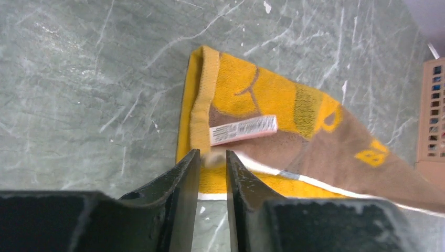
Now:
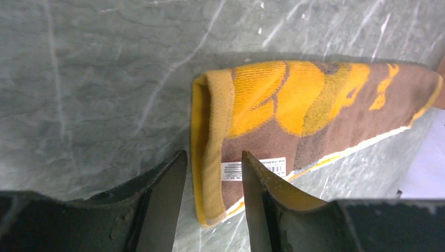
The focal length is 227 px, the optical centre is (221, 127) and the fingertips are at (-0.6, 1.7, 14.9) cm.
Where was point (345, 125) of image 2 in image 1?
[325, 152]
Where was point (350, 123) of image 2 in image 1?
[330, 155]
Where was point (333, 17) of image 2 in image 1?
[298, 61]
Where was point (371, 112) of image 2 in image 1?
[356, 160]
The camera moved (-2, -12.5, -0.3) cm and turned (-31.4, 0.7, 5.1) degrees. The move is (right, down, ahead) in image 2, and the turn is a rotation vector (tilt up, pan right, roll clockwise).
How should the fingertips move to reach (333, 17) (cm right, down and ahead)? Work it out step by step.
Match in image 1: (298, 61)
Lens distortion: small
Without the rotation = (298, 61) rotated by (31.4, -0.7, -5.1) degrees = (312, -132)
Parallax in y = -132 - 17 = -149 px
Pixels from centre = -132 - 127 = -259 px
Depth = (focal length * move down - pixels from centre * move ahead) / parallax = (227 * (-12.5) - (-259) * (-0.3)) / (-149) = (-2837.5 - 77.7) / (-149) = -2915.2 / (-149) = 19.6 cm
Right of the camera ~ 9.8 cm
Down from the camera ~ -9.6 cm
From the fingertips = (right, down, depth) - fingertips = (9.8, -9.6, 19.6) - (-0.6, 1.7, 14.9) = (10.4, -11.3, 4.7) cm
Between the fingers? no
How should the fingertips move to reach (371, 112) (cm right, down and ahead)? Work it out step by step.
Match in image 1: (356, 160)
Lens distortion: small
Without the rotation = (356, 160) rotated by (31.4, -0.7, -5.1) degrees = (361, 17)
Parallax in y = 17 - 112 = -95 px
Pixels from centre = 17 - 127 = -110 px
Depth = (focal length * move down - pixels from centre * move ahead) / parallax = (227 * (-12.5) - (-110) * (-0.3)) / (-95) = (-2837.5 - 33) / (-95) = -2870.5 / (-95) = 30.2 cm
Right of the camera ~ 20.2 cm
Down from the camera ~ -2.1 cm
From the fingertips = (right, down, depth) - fingertips = (20.2, -2.1, 30.2) - (-0.6, 1.7, 14.9) = (20.8, -3.8, 15.3) cm
Between the fingers? no
